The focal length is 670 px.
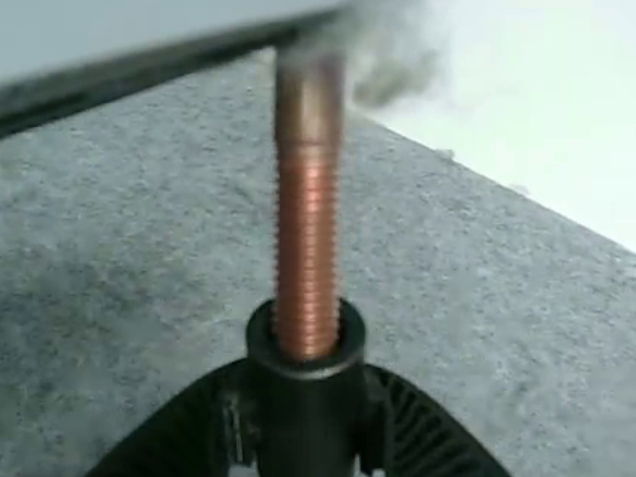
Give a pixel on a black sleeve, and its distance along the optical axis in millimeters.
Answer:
(303, 453), 112 millimeters

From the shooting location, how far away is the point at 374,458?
0.114 metres

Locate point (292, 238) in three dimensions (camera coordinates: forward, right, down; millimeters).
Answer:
(101, -4, 0)

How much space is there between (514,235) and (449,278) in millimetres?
84

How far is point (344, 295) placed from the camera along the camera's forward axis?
0.359 m

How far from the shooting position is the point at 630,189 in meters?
0.440

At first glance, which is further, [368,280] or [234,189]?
[234,189]

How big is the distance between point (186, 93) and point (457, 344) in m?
0.319

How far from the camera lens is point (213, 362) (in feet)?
0.982

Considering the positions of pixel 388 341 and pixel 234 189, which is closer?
pixel 388 341

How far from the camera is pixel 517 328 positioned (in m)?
0.364

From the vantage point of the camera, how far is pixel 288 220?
0.331 feet

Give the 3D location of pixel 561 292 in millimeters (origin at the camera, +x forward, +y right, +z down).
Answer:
(403, 148, 33)

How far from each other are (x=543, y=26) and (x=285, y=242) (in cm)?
39.7

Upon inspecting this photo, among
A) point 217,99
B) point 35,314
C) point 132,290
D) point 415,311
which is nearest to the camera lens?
point 35,314

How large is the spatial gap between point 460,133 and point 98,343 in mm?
314

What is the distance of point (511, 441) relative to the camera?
291mm

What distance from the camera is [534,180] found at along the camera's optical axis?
1.570 feet
